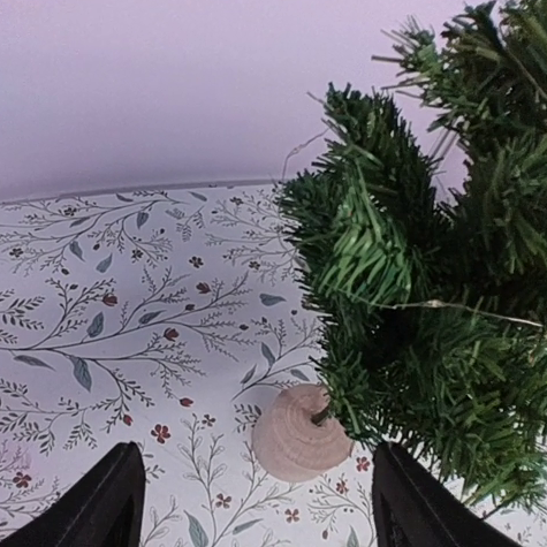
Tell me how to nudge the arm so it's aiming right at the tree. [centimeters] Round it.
right: 9, then up: 2
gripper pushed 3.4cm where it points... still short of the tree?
yes
